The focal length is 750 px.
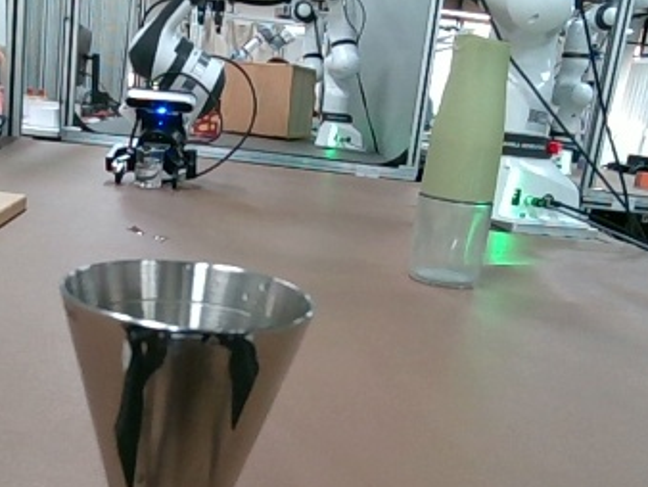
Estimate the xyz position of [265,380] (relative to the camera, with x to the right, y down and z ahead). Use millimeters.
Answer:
(-10, 24, 130)

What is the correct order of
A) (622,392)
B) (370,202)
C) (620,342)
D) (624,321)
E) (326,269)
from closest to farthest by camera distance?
(622,392) → (620,342) → (624,321) → (326,269) → (370,202)

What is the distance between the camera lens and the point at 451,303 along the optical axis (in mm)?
658

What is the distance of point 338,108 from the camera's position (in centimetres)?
316.6

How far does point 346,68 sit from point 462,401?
9.311 ft

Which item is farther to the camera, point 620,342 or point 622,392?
point 620,342

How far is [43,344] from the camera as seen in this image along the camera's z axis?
1.369 feet

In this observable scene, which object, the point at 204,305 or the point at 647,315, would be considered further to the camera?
the point at 647,315

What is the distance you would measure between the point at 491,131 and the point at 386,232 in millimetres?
330

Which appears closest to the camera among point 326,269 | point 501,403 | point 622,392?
point 501,403

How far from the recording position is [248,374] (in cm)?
12.6

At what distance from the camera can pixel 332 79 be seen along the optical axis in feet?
10.374

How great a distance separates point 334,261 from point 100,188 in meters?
0.490

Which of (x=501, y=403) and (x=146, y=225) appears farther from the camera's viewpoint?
(x=146, y=225)

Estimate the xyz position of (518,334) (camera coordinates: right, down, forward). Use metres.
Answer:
(0.150, 0.071, 0.591)

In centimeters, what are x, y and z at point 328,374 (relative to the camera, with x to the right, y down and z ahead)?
(0.2, 7.8, 44.0)

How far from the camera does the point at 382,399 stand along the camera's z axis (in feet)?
1.342

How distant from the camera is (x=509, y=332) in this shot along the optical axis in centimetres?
58.7

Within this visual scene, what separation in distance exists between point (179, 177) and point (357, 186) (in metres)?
0.491

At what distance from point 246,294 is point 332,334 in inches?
14.71

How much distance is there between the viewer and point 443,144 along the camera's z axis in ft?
2.381

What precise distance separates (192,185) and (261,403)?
3.997ft

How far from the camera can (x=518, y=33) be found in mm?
1158
